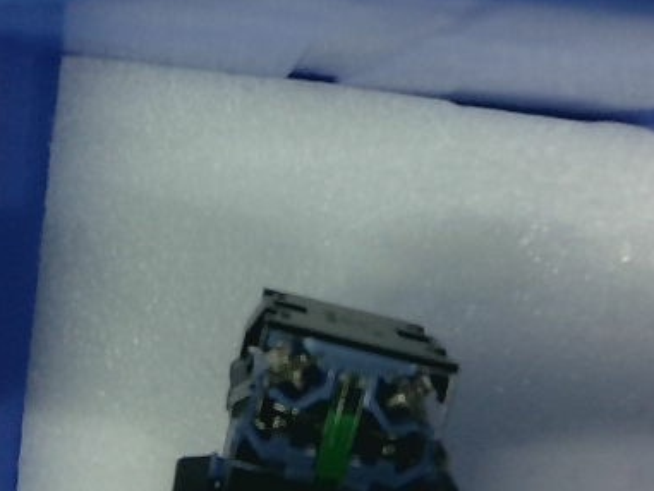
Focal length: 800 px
the white foam floor at (x=206, y=236) depth from viewpoint (inches):
7.1
the spot at (x=163, y=455) camera depth (inches):
7.4
est. distance the white foam floor at (x=206, y=236) to the spot at (x=40, y=323) (inches):
1.7
the spot at (x=534, y=282) farther than the spot at (x=335, y=440) by (inches):
1.8
viewer distance to the spot at (x=531, y=170) (inches):
7.4
estimated depth of the spot at (x=354, y=388) (inches):
5.9
the spot at (x=632, y=287) distance to camera (inches):
7.6
